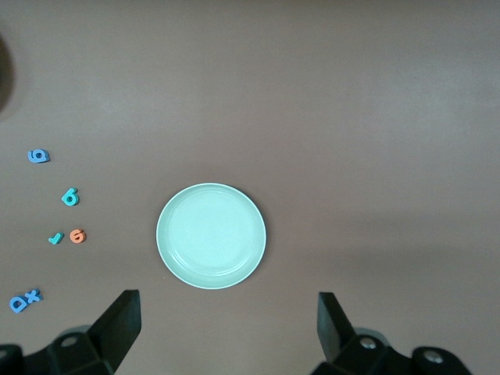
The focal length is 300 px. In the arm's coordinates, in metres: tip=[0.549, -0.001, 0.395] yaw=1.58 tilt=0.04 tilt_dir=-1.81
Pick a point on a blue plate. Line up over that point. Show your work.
Blue plate: at (211, 230)
Spot straight below the gripper: (252, 198)
Gap right in the picture ≈ -0.077 m
Gap up in the picture ≈ -0.059 m
Picture right, in the arm's axes = (cos(yaw), sin(yaw)) = (cos(1.58), sin(1.58)) = (-0.009, 1.000)
Picture up, in the arm's axes = (-sin(yaw), cos(yaw)) = (-1.000, -0.009)
Move = gap right × picture right + gap up × picture up = -0.077 × (-0.009, 1.000) + (-0.059) × (-1.000, -0.009) = (0.060, -0.076) m
Target = tip + move = (0.549, -0.001) + (0.060, -0.076) = (0.609, -0.077) m
Length of the move = √(0.060² + (-0.076)²) = 0.097 m
Lined up before the move (within 0.02 m)? 0.097 ≥ 0.02, so no
